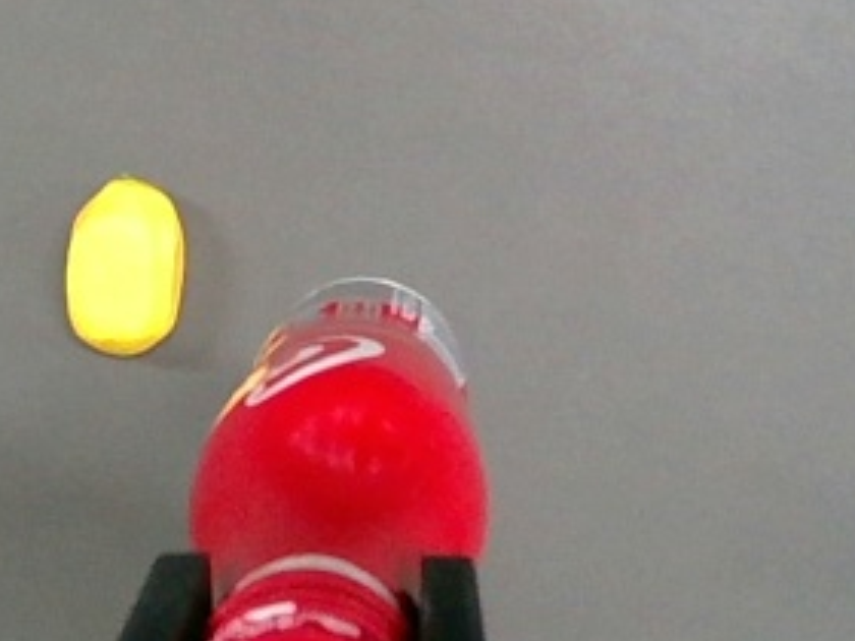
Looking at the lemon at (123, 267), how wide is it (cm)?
roughly 5.3 centimeters
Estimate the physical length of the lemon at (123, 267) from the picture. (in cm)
roughly 8.2 centimeters
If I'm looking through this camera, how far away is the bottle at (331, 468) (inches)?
roughly 6.6 inches
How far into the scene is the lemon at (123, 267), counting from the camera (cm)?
roughly 52.2 centimeters
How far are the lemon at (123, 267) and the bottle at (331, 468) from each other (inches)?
roughly 14.5 inches
